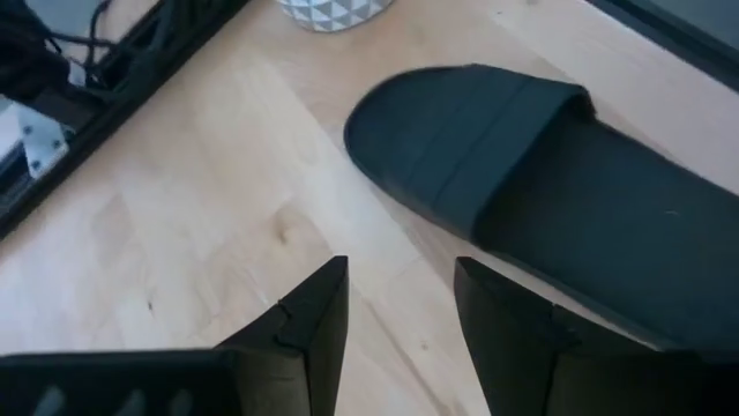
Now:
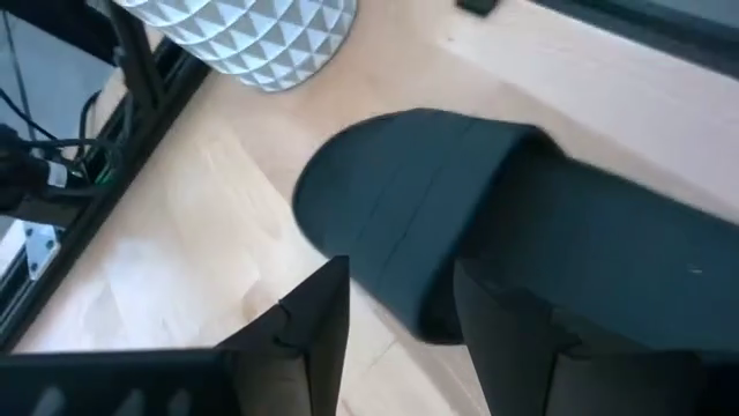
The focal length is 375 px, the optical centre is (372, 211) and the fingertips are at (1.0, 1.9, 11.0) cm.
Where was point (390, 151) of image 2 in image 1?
[452, 95]
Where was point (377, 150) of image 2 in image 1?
[438, 93]
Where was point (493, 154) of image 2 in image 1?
[546, 108]
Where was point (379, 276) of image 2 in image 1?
[433, 201]
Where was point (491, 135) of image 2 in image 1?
[545, 92]
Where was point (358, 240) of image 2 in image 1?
[413, 170]
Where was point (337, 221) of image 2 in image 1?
[392, 152]
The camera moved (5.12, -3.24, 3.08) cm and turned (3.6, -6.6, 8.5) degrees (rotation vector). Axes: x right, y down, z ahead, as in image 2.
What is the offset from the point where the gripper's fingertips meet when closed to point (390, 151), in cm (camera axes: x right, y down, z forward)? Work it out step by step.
In image 1: (452, 95)
Lens distortion: small
With the camera's turn undone = (452, 95) rotated by (-3.6, 6.6, -8.5) degrees = (480, 104)
Shift in x = 480 − 390 = 90 px
Pixels from centre = 480 − 372 = 108 px
Depth = (focal length × move right − pixels from centre × move ahead) ÷ shift = (375 × 5.12 − 108 × 3.08) ÷ 90 = (1920 − 332.64) ÷ 90 = 1587.36 ÷ 90 = 17.6 cm
Right of the camera = (x − centre x) × depth ÷ focal length = (390 − 372) × 17.6 ÷ 375 = 0.8 cm
Down from the camera = (y − centre y) × depth ÷ focal length = (151 − 211) × 17.6 ÷ 375 = -2.8 cm
Offset = (right, down, depth) − fingertips = (0.8, -2.8, 17.6) − (1.0, 1.9, 11.0) = (-0.2, -4.7, 6.6) cm
Is that point where the fingertips would close? no
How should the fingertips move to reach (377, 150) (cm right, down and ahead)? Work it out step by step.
In image 1: (438, 93)
Lens distortion: small
With the camera's turn undone = (438, 93) rotated by (-3.6, 6.6, -8.5) degrees = (465, 104)
Shift in x = 465 − 377 = 88 px
Pixels from centre = 465 − 372 = 93 px
Depth = (focal length × move right − pixels from centre × move ahead) ÷ shift = (375 × 5.12 − 93 × 3.08) ÷ 88 = (1920 − 286.44) ÷ 88 = 1633.56 ÷ 88 = 18.6 cm
Right of the camera = (x − centre x) × depth ÷ focal length = (377 − 372) × 18.6 ÷ 375 = 0.2 cm
Down from the camera = (y − centre y) × depth ÷ focal length = (150 − 211) × 18.6 ÷ 375 = -3.0 cm
Offset = (right, down, depth) − fingertips = (0.2, -3.0, 18.6) − (1.0, 1.9, 11.0) = (-0.8, -4.9, 7.6) cm
Is that point where the fingertips would close? no
